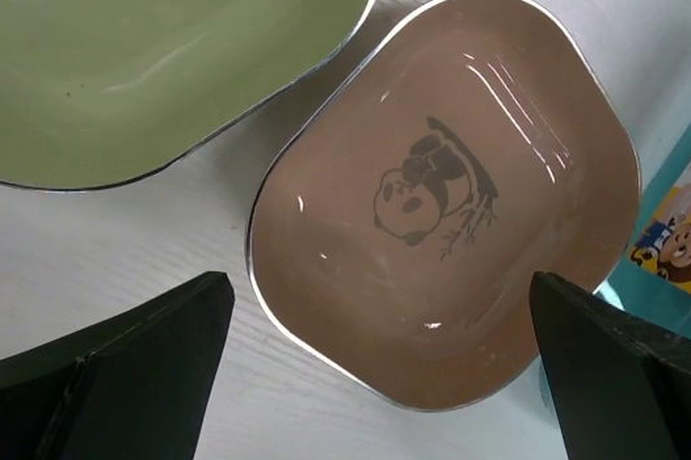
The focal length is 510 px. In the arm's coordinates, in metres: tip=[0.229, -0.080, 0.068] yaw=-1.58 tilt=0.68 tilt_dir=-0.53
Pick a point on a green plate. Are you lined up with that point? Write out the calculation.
Green plate: at (137, 26)
Going straight down, the gripper lands at: (326, 226)
Error right in the picture: about -0.058 m
Error up in the picture: about 0.072 m
Picture right, in the arm's axes = (cos(yaw), sin(yaw)) = (cos(-1.58), sin(-1.58)) = (-0.009, -1.000)
Picture up, in the arm's axes = (-sin(yaw), cos(yaw)) = (1.000, -0.009)
Move = error right * picture right + error up * picture up = -0.058 * (-0.009, -1.000) + 0.072 * (1.000, -0.009) = (0.073, 0.057) m
Target = tip + move = (0.229, -0.080) + (0.073, 0.057) = (0.302, -0.023) m
Distance to move = sqrt(0.073^2 + 0.057^2) = 0.093 m
Lined up (within 0.02 m)? 0.093 >= 0.02, so no
